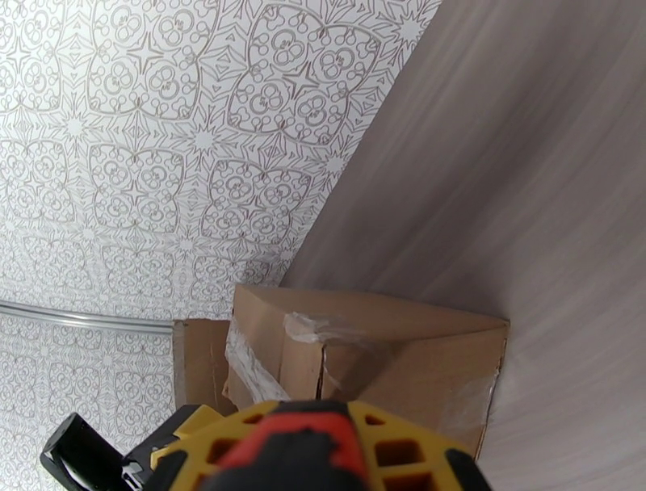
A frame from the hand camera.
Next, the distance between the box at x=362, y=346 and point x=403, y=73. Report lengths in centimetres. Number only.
35.0
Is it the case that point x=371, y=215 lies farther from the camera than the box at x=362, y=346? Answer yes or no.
Yes.
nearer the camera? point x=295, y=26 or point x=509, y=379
point x=509, y=379
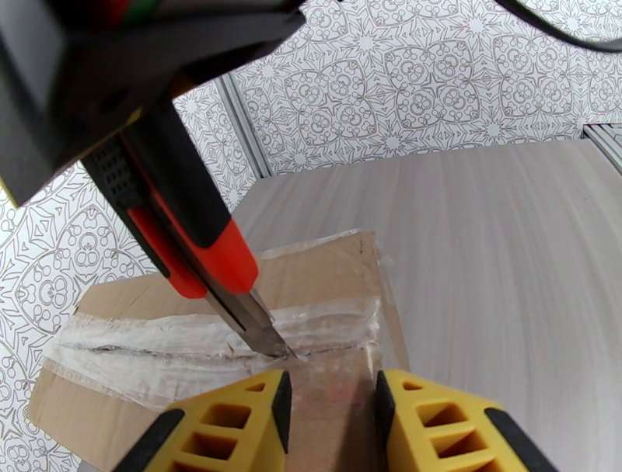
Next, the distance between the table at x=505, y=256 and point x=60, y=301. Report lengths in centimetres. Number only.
53.9
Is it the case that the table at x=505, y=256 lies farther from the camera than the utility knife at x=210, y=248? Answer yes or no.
Yes.
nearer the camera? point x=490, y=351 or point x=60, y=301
point x=490, y=351
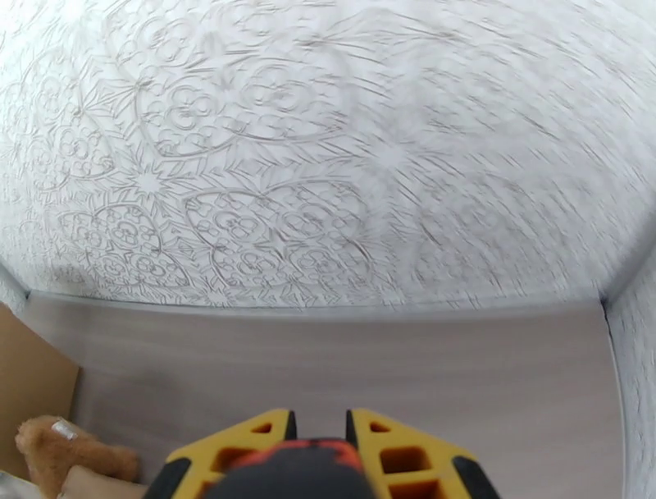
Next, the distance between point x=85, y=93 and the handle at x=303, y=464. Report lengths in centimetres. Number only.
34.9
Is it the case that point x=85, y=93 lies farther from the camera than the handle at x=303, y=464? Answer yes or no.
Yes.
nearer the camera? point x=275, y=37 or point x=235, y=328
point x=275, y=37
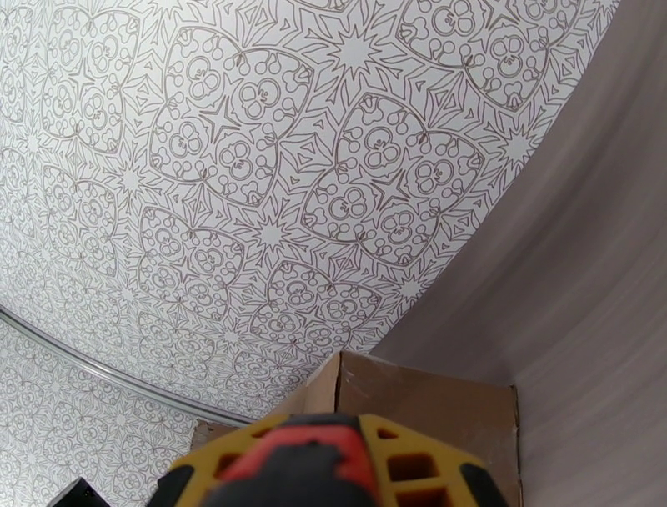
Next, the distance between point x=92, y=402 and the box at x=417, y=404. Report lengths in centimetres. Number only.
85.2
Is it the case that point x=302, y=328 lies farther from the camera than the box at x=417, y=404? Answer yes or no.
Yes.
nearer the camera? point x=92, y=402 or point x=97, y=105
point x=97, y=105
